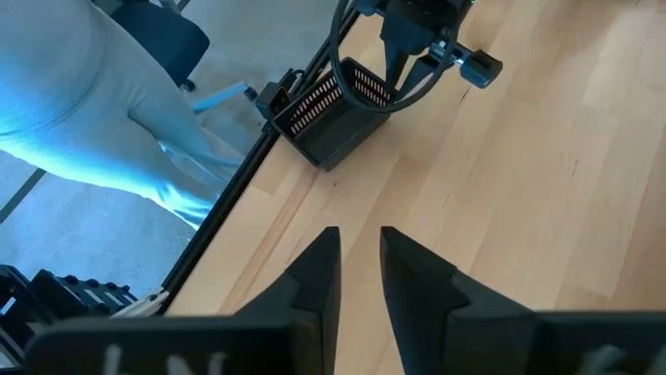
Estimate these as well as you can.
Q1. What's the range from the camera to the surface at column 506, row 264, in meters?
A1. 0.398 m.

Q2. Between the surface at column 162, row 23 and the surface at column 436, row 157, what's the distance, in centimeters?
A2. 120.0 cm.

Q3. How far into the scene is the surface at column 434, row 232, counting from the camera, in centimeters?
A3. 43.1 cm.

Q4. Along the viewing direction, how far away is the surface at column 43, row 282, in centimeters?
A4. 54.7 cm.

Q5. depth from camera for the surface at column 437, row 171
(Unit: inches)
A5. 18.2 in.

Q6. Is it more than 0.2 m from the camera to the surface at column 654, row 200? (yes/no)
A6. Yes.

